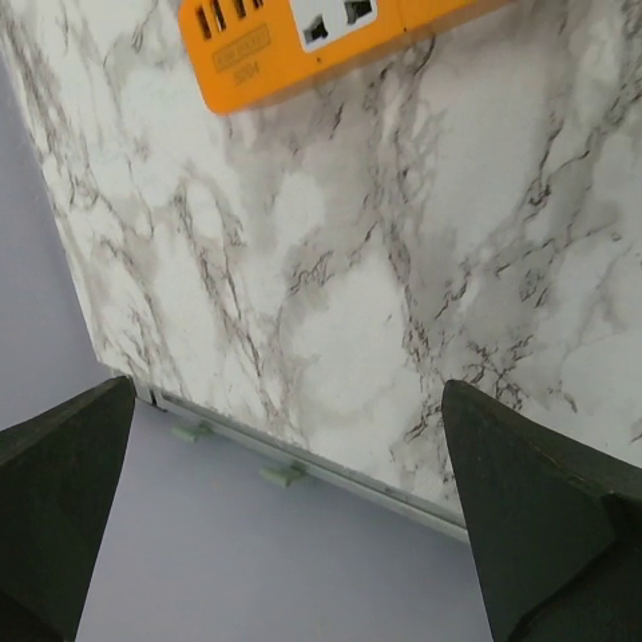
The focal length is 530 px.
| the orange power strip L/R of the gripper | left |
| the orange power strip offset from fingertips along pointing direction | 14 cm |
